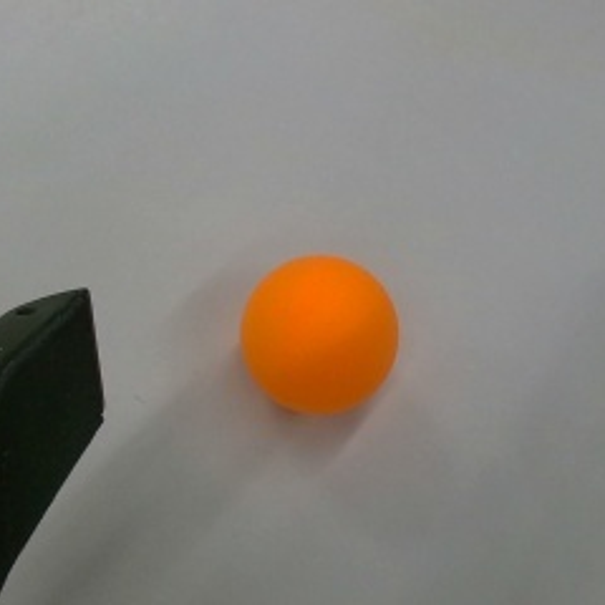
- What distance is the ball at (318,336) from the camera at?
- About 12.9 cm.
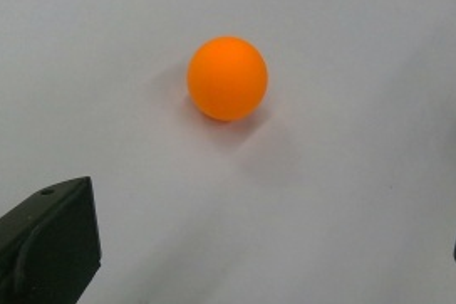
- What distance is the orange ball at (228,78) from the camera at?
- About 17.0 cm.
